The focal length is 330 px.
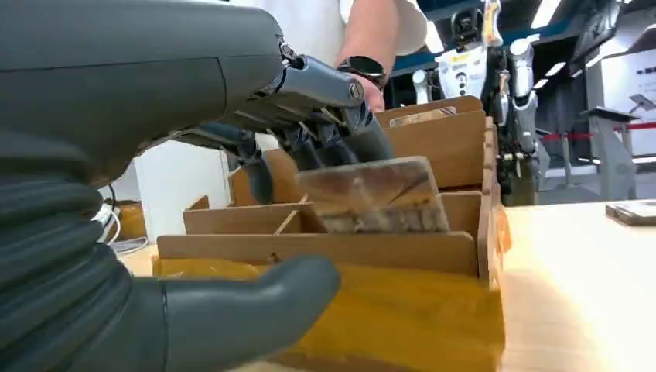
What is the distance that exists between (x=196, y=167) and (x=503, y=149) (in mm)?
1755

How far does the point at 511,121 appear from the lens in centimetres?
175.8

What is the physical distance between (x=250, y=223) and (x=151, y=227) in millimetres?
444

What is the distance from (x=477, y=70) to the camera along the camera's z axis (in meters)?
1.760

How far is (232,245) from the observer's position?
16.5cm

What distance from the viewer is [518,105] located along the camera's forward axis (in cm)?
168.3

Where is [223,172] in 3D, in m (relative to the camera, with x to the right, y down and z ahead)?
(-0.225, -0.032, 0.690)

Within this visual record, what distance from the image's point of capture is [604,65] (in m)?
4.649

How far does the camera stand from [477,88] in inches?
69.71

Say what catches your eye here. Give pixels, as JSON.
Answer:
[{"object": "card", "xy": [375, 194]}]

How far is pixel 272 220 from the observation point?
0.180 meters

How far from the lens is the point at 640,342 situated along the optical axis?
15.0 centimetres

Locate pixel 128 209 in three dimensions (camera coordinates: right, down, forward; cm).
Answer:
(-36.5, 3.9, 59.1)
